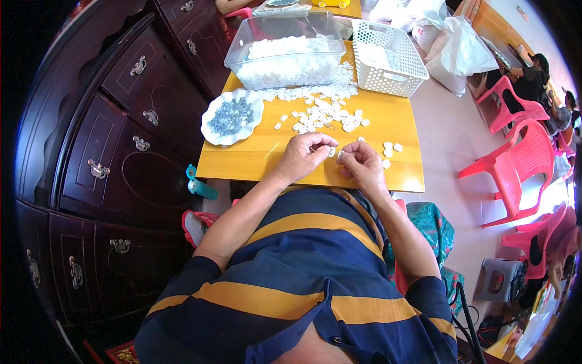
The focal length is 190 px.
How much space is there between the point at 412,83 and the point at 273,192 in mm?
467

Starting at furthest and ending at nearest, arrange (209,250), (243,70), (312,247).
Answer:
(243,70) → (209,250) → (312,247)

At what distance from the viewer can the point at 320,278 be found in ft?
0.731

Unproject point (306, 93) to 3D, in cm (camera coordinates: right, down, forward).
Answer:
(0.6, -25.2, 48.4)

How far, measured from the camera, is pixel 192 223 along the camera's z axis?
2.467 feet

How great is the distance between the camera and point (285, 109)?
1.569 feet

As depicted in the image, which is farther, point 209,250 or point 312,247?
point 209,250

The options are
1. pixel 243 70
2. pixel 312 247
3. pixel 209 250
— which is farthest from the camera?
pixel 243 70

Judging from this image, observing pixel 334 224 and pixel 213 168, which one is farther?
pixel 213 168

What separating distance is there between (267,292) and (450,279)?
75.3 centimetres

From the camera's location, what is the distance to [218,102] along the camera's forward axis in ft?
1.570

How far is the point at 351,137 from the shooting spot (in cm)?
44.2

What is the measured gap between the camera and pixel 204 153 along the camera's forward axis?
45.7 cm

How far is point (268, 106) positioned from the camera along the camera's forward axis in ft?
1.597

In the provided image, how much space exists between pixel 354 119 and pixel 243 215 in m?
0.355

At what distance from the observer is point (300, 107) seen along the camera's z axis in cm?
47.4

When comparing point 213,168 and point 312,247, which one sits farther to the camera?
point 213,168

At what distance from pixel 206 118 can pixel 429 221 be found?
84.9 cm

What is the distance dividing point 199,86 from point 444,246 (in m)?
1.266

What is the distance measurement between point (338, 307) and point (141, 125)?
756 millimetres

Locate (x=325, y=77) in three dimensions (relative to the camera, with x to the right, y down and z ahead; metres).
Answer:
(0.059, -0.287, 0.448)

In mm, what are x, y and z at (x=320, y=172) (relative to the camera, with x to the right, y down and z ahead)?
(38, -25, 430)

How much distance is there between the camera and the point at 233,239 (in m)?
0.335
